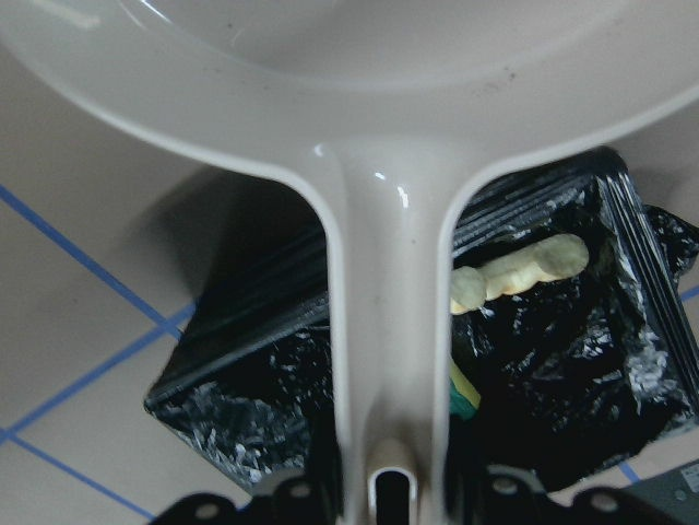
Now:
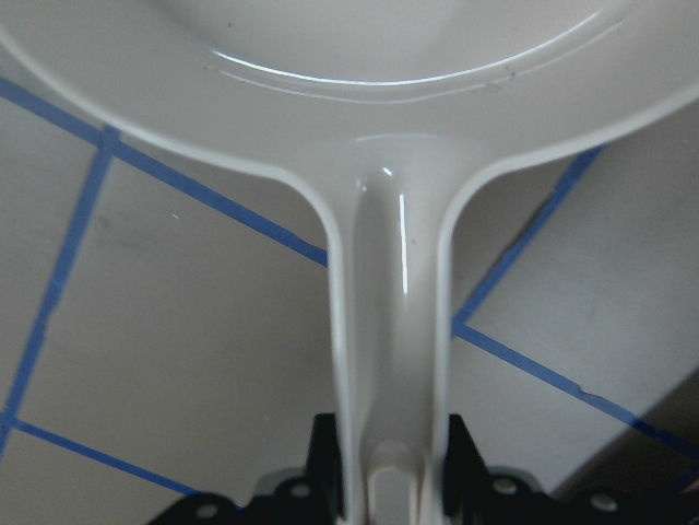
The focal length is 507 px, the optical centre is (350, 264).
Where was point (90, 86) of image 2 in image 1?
moved
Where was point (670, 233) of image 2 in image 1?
out of view
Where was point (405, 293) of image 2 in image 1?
moved
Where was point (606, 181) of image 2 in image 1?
out of view
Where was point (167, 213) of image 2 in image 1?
out of view
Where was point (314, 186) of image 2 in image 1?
moved
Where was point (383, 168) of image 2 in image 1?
moved
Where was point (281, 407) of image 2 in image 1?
out of view
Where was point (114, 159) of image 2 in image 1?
out of view
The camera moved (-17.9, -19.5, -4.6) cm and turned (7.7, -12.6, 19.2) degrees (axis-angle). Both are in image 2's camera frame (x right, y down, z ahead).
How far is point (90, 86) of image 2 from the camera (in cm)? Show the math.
Match in image 1: it moved, so can't triangulate
Depth ≈ 12.3 cm
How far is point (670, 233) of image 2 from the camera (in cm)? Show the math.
Match in image 1: out of view, so can't triangulate
Depth ≈ 30.7 cm
